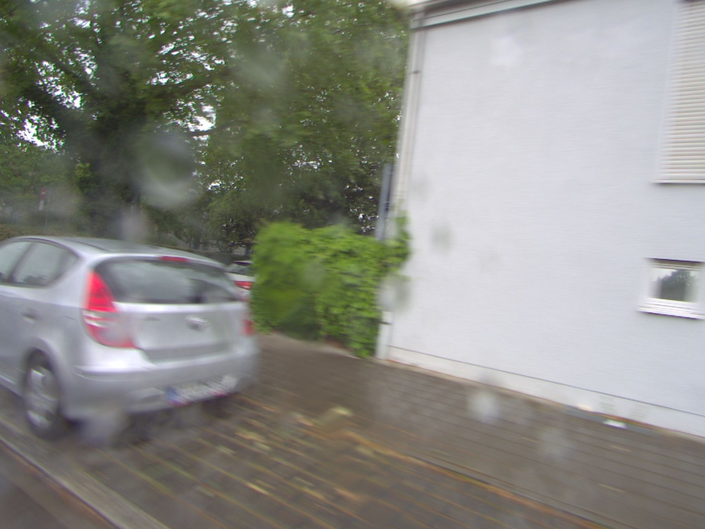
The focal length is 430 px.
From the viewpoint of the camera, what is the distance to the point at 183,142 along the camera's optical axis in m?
9.38

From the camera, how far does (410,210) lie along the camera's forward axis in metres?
7.24

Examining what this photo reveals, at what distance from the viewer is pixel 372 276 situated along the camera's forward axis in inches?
287

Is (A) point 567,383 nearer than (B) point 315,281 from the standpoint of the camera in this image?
Yes

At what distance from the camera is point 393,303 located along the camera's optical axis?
726cm

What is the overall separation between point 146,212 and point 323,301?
31.4 meters

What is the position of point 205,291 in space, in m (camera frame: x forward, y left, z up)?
(4.29, 1.43, -0.25)

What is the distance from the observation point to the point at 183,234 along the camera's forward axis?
3681cm

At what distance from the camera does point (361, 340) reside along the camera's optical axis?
23.7 feet

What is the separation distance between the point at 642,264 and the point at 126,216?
1494 centimetres

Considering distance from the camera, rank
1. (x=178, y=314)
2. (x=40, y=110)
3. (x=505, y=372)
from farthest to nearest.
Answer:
(x=40, y=110), (x=505, y=372), (x=178, y=314)

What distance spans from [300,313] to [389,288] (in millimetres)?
1916

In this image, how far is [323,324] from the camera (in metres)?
7.93

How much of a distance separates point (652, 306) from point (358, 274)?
167 inches

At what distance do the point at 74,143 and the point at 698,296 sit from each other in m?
15.9

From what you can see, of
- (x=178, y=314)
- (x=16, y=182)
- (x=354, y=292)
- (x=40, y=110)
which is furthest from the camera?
(x=16, y=182)

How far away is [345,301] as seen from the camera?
7.53m

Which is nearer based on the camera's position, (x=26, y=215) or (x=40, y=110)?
(x=40, y=110)

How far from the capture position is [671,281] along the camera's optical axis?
532 cm

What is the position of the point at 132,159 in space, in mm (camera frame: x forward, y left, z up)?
(13926, 6885, 3140)

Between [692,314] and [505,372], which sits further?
[505,372]

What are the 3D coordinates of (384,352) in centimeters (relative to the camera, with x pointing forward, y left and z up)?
(714, -53, -141)

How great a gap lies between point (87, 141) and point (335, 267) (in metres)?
11.0
